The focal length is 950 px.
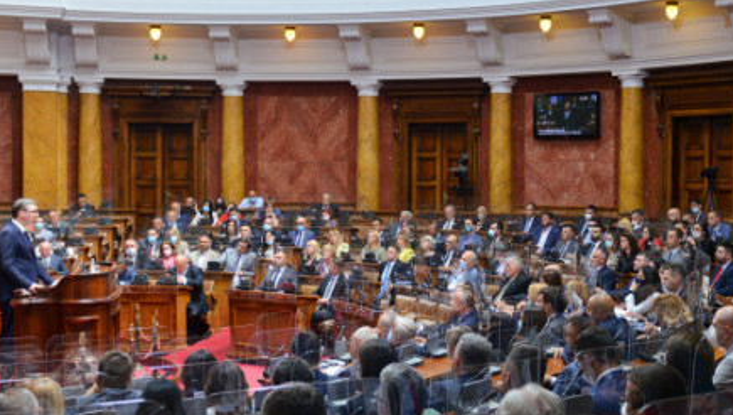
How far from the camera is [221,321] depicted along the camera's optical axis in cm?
1225

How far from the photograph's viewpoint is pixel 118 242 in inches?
619

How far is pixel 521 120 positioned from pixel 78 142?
810cm

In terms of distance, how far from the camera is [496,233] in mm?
13717

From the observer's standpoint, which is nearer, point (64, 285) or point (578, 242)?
point (64, 285)

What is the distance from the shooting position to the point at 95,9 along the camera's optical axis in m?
17.1

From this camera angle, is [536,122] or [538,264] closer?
[538,264]

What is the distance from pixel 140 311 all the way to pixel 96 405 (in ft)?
21.2

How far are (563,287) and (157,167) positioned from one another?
12.0 metres

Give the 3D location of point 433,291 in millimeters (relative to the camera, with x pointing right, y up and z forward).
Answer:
(657, -796, 9083)

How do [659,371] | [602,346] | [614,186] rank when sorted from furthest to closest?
[614,186] → [602,346] → [659,371]

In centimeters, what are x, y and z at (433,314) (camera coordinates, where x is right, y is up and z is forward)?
(60, -93, 828)

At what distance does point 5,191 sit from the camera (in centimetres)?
1829

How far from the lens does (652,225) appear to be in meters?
13.3

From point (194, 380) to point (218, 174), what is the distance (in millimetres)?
12304

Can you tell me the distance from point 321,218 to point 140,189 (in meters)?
4.18

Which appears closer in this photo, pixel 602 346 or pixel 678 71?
pixel 602 346

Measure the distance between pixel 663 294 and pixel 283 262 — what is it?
5567 mm

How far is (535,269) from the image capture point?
9833mm

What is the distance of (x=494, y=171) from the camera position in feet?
54.7

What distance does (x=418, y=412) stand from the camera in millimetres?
4878

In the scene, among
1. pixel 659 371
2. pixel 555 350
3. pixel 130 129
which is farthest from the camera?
pixel 130 129

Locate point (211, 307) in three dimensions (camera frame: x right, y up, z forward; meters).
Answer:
(-1.87, -1.24, 12.20)
